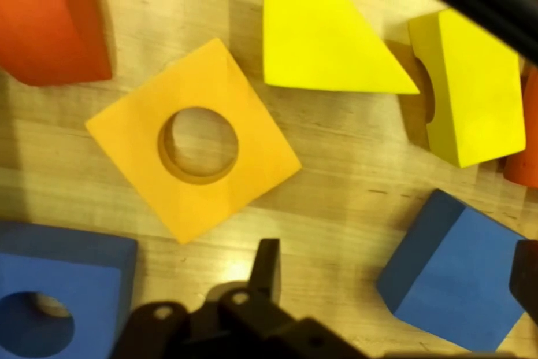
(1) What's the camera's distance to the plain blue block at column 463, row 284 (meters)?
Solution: 0.244 meters
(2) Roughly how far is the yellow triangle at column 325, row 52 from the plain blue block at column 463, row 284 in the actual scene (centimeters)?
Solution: 14.9 centimeters
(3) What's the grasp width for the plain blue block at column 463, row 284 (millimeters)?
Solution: 84 millimeters
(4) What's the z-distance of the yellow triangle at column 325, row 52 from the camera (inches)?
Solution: 7.5 inches
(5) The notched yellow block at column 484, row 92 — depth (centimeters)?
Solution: 20.8 centimeters
